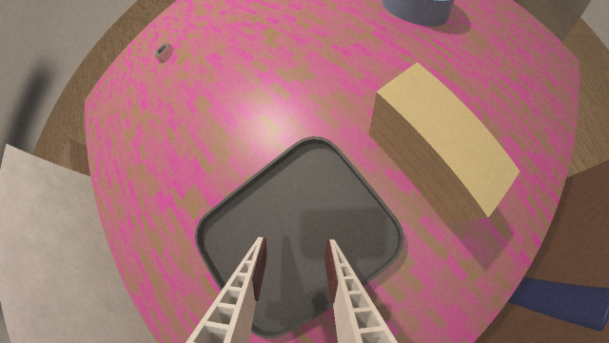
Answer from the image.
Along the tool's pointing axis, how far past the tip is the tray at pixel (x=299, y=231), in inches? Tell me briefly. 2.3 inches along the approach axis.
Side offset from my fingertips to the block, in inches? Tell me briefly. Close to 3.7 inches to the right.
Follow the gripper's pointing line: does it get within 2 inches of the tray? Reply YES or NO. YES.
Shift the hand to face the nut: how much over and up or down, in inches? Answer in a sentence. It needs 9.6 inches to the left and 8.1 inches up.
